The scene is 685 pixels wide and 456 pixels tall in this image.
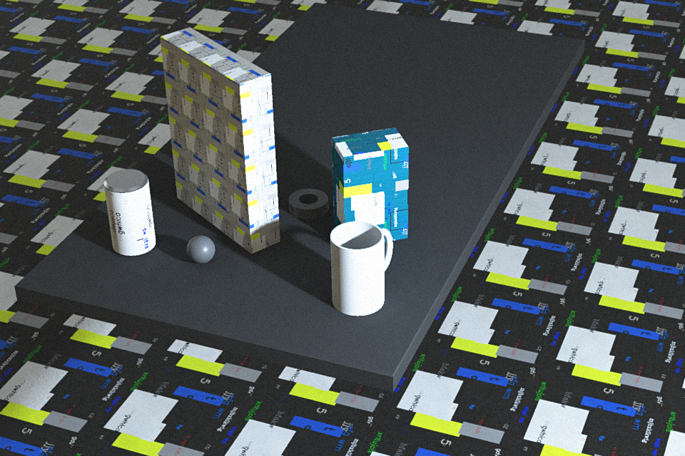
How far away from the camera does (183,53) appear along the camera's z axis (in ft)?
6.099

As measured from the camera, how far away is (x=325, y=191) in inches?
81.38

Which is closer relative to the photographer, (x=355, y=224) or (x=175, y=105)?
(x=355, y=224)

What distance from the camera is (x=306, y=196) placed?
202.7 cm

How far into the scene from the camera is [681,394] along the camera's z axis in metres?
2.758

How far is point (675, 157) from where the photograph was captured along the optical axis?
364.0 centimetres

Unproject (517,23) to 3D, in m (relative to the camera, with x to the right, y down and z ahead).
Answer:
(0.626, -0.734, 4.467)

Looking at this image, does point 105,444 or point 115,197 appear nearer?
point 115,197

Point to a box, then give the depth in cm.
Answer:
[372,180], 186.8 cm

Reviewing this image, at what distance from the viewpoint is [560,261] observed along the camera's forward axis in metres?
3.203

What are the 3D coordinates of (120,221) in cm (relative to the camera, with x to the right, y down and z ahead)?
(-33.4, -0.9, 187.8)

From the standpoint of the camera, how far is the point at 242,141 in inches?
71.22

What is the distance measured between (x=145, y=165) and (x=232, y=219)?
0.974 ft

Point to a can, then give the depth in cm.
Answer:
(130, 212), 186.8 cm

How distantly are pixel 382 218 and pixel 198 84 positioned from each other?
1.128 ft

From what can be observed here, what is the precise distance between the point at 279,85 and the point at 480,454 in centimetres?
87.9

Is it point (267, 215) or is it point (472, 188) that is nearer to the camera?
point (267, 215)

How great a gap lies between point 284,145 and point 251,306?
47.5 centimetres

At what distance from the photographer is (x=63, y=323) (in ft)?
9.911
